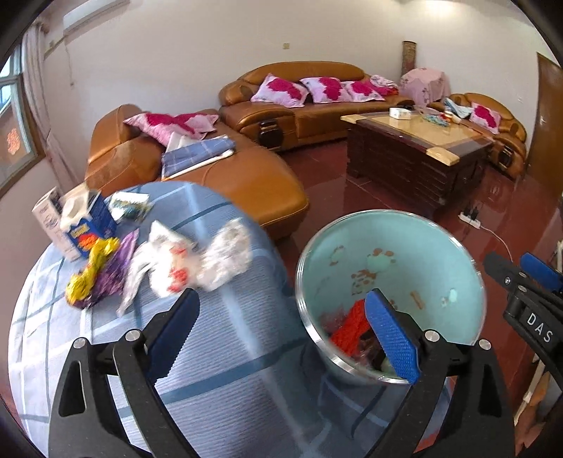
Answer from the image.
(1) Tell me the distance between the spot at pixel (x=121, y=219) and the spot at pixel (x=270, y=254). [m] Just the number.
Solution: 0.295
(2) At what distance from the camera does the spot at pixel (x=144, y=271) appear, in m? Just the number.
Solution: 0.192
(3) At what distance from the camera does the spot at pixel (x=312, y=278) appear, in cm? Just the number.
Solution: 25.8
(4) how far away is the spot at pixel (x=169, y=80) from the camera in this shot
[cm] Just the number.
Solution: 168.4
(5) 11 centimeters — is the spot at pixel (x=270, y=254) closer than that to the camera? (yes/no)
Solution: no
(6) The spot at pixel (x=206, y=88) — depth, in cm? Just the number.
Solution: 193.6
